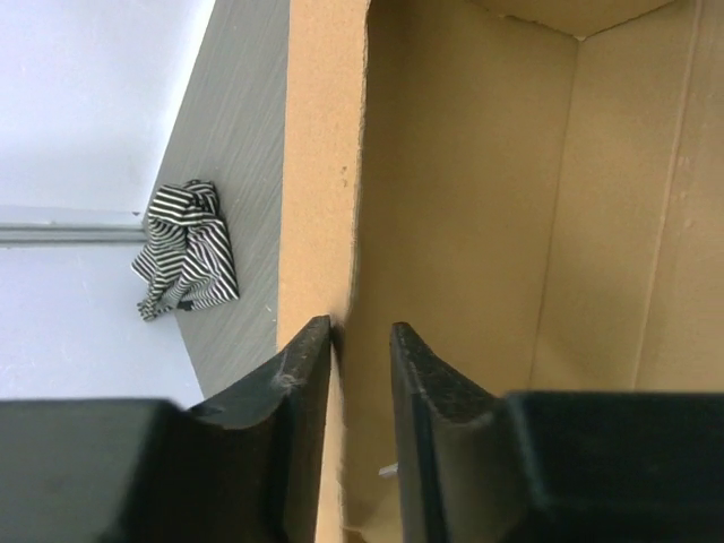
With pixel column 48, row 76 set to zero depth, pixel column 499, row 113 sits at -363mm.
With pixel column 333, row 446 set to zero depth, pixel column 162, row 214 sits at 401mm.
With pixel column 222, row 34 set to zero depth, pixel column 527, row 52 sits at -352mm.
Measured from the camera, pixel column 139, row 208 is 831mm away.
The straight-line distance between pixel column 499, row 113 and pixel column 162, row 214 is 465mm.
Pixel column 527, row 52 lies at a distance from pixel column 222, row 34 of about 481mm.
